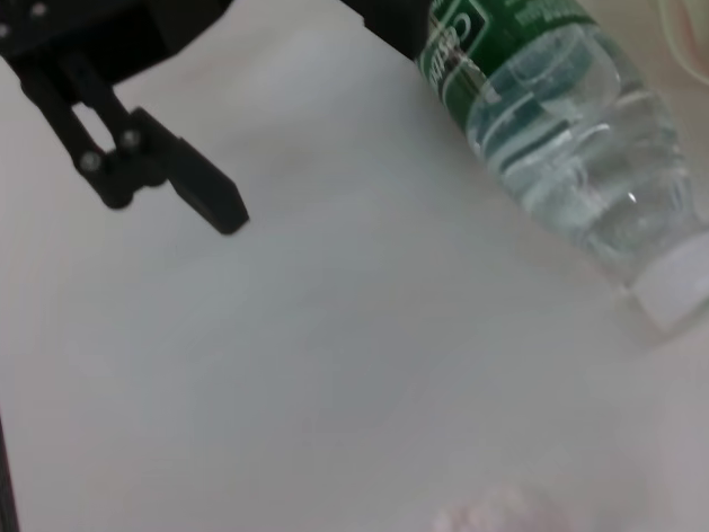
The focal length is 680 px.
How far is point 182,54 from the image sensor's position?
329 mm

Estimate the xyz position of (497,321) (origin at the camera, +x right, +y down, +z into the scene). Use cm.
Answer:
(5.2, 2.0, 24.9)

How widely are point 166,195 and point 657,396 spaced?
0.21 meters

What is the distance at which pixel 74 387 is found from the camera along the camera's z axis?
0.886 ft

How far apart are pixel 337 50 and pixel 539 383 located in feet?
0.57

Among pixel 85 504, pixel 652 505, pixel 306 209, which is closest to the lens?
pixel 652 505

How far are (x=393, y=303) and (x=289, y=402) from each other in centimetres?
5.4

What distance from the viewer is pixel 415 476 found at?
23.3 cm

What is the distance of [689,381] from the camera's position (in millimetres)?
229

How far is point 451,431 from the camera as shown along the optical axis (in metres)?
0.24

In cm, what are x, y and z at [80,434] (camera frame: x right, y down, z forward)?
(-10.3, 6.4, 26.2)

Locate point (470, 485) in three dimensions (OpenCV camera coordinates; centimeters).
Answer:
(3.9, 7.3, 22.8)

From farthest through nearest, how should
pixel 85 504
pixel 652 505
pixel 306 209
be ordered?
pixel 306 209 > pixel 85 504 > pixel 652 505

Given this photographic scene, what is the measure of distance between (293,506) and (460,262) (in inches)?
4.23

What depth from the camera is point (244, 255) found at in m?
0.28

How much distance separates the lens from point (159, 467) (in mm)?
251

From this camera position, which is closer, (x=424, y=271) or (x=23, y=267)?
(x=424, y=271)

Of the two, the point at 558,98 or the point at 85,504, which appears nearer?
the point at 558,98

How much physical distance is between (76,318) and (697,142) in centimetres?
25.6

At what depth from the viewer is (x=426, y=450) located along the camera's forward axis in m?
0.24

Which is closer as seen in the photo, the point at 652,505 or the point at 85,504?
the point at 652,505

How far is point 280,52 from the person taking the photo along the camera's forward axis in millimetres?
319
